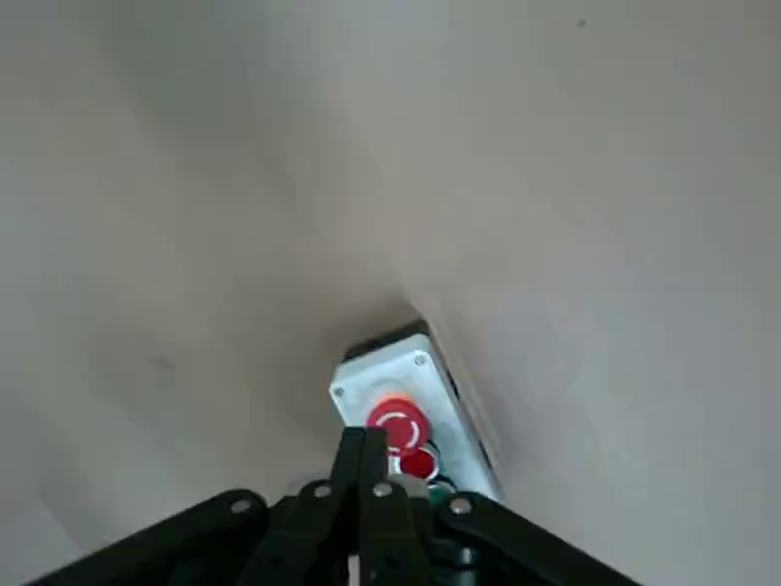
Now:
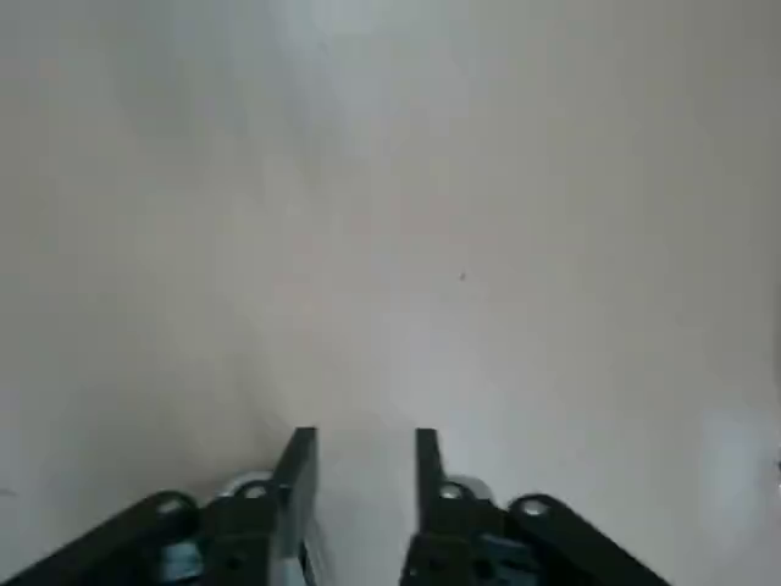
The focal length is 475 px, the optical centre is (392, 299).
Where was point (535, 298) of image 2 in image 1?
[682, 25]
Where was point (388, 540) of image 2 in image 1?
[535, 361]
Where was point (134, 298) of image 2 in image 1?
[224, 120]
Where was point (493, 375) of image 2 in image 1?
[638, 139]
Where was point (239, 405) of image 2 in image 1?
[350, 224]
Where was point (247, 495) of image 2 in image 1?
on the gripper
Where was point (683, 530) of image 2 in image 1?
out of view
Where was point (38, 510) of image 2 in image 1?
[178, 364]
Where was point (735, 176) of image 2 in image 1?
out of view
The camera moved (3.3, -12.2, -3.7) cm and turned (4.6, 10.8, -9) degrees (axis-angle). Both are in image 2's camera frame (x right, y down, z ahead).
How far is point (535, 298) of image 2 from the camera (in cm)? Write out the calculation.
Same point in image 1: (682, 25)
Lens distortion: small
Corrected for the turn = (682, 25) rotated by (-4.6, -10.8, 9) degrees = (593, 131)
Parallax in y = 131 - 298 = -167 px
Pixels from centre = 131 - 299 = -168 px
Depth = (focal length * move down - pixels from centre * move ahead) / parallax = (475 * (-12.2) - (-168) * (-3.7)) / (-167) = (-5795 - 621.6) / (-167) = -6416.6 / (-167) = 38.4 cm
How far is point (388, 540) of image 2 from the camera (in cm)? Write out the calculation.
Same point in image 1: (535, 361)
Lens distortion: small
Corrected for the turn = (535, 361) rotated by (-4.6, -10.8, 9) degrees = (429, 412)
Parallax in y = 412 - 540 = -128 px
Pixels from centre = 412 - 299 = 113 px
Depth = (focal length * move down - pixels from centre * move ahead) / parallax = (475 * (-12.2) - 113 * (-3.7)) / (-128) = (-5795 - (-418.1)) / (-128) = -5376.9 / (-128) = 42.0 cm
